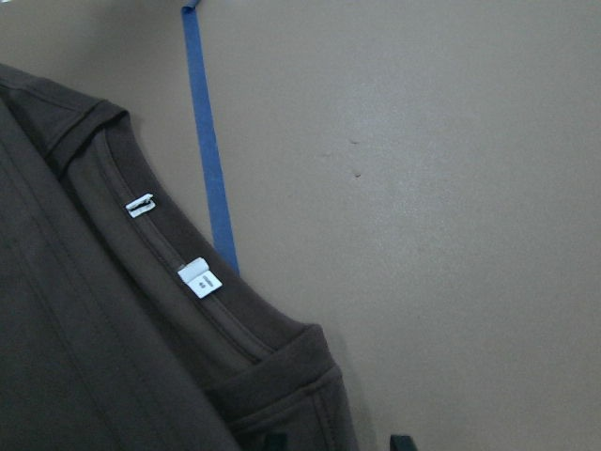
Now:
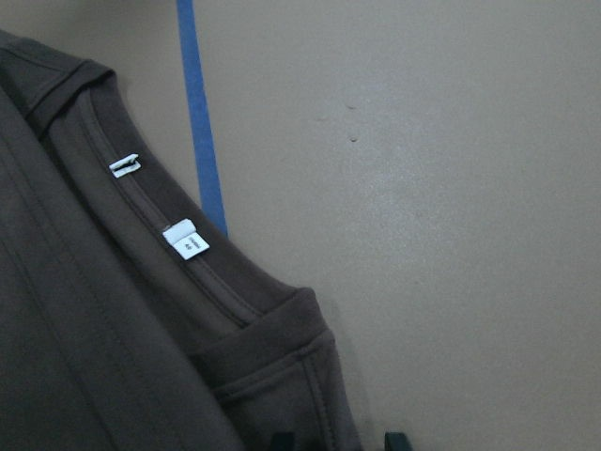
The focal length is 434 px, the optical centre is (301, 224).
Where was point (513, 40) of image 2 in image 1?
[511, 71]
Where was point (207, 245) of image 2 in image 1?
[219, 283]
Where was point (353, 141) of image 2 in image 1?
[357, 176]
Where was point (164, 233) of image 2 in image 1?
[179, 272]
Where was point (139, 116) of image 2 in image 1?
[152, 155]
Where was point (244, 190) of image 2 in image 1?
[254, 227]
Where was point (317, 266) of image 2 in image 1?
[325, 301]
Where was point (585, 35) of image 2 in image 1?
[582, 63]
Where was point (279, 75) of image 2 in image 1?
[285, 111]
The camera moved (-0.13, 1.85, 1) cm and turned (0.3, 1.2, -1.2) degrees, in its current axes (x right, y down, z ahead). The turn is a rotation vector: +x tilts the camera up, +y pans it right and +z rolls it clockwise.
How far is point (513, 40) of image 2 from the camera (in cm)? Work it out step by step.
In image 1: (511, 71)
Lens distortion: small
Without the rotation = (511, 71) rotated by (-0.3, -1.2, 1.2) degrees = (503, 79)
Shift in y = 79 - 40 = 39 px
Pixels from centre = 79 - 224 = -145 px
Depth = (focal length * move down - pixels from centre * move ahead) / shift = (434 * 1.85 - (-145) * 1) / 39 = (802.9 - (-145)) / 39 = 947.9 / 39 = 24.3 cm
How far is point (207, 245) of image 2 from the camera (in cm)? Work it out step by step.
In image 1: (219, 283)
Lens distortion: small
Without the rotation = (219, 283) rotated by (-0.3, -1.2, 1.2) degrees = (208, 284)
Shift in y = 284 - 245 = 39 px
Pixels from centre = 284 - 224 = 60 px
Depth = (focal length * move down - pixels from centre * move ahead) / shift = (434 * 1.85 - 60 * 1) / 39 = (802.9 - 60) / 39 = 742.9 / 39 = 19.0 cm
